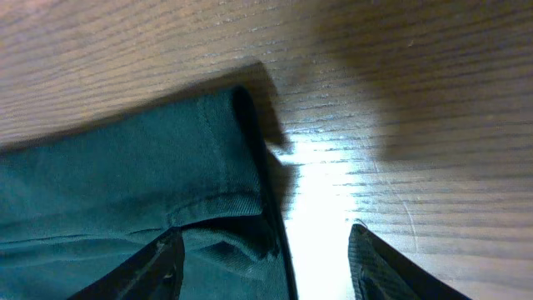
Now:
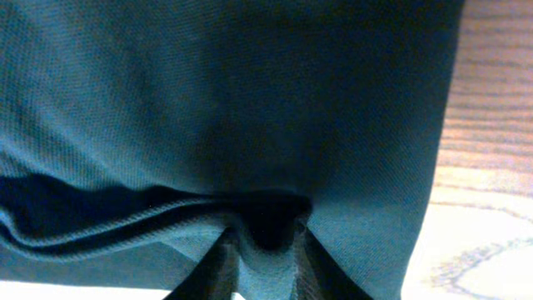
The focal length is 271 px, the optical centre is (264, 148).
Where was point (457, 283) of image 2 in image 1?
out of view
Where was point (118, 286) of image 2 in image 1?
out of view
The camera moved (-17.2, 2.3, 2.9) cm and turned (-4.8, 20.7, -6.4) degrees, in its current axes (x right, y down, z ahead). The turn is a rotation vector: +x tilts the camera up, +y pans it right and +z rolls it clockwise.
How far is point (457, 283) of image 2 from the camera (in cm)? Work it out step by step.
In image 1: out of view, so can't triangulate
Depth by eye ≈ 14.5 cm
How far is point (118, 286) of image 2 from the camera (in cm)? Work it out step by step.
In image 1: out of view, so can't triangulate
Depth by eye ≈ 14.9 cm
